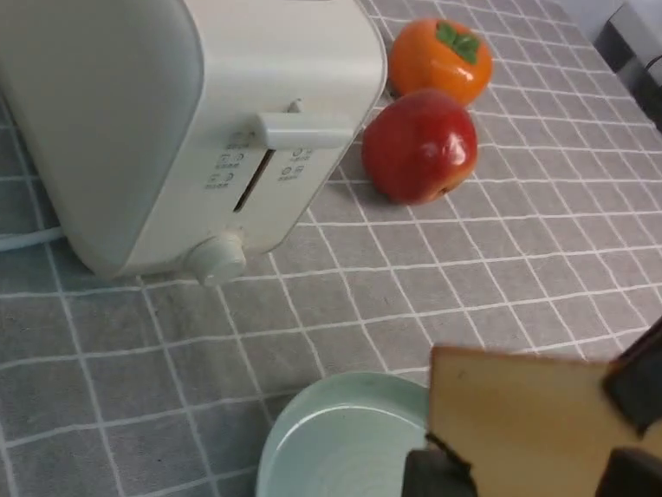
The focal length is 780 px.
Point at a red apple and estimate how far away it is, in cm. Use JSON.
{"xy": [418, 146], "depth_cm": 53.3}
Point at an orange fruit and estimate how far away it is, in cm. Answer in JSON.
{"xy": [440, 58], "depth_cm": 61.5}
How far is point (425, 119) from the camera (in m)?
0.533
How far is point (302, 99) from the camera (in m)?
0.353
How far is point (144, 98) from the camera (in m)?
0.340
